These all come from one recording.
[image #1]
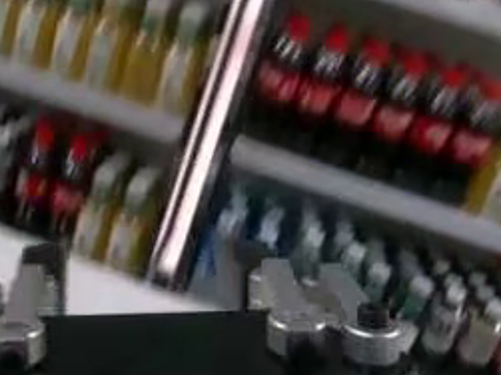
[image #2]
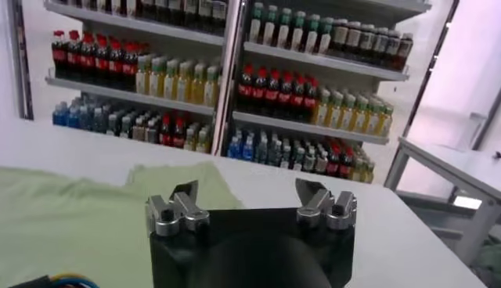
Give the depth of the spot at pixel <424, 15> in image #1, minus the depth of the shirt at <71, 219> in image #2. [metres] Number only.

1.09

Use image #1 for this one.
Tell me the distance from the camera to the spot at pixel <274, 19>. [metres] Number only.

1.15

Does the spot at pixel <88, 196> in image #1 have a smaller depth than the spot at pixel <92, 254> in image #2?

No.

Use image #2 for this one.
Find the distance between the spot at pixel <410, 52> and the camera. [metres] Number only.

1.41

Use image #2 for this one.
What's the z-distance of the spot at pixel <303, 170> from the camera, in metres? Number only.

1.51

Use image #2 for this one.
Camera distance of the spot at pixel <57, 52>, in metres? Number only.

1.32

